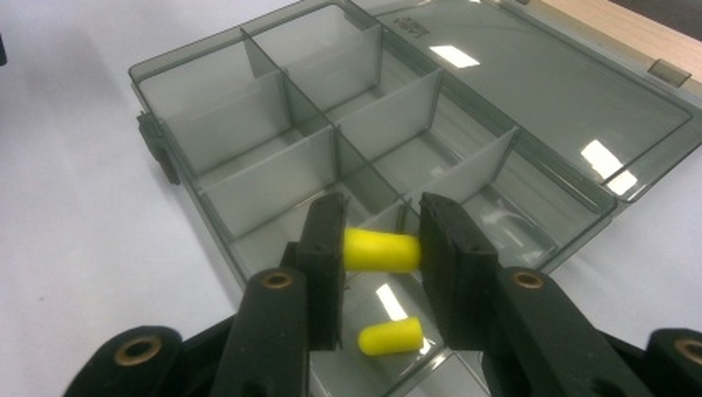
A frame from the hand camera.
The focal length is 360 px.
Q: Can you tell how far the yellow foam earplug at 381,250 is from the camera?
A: 95 millimetres
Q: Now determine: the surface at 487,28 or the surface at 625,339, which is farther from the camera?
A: the surface at 487,28
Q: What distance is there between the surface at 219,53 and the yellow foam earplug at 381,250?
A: 166 millimetres
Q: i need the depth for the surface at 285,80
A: 180 millimetres
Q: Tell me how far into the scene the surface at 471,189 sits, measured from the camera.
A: 174 millimetres
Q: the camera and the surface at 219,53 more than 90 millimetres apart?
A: yes
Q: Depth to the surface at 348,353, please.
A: 146 millimetres
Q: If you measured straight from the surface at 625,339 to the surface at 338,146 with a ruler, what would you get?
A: 146 millimetres
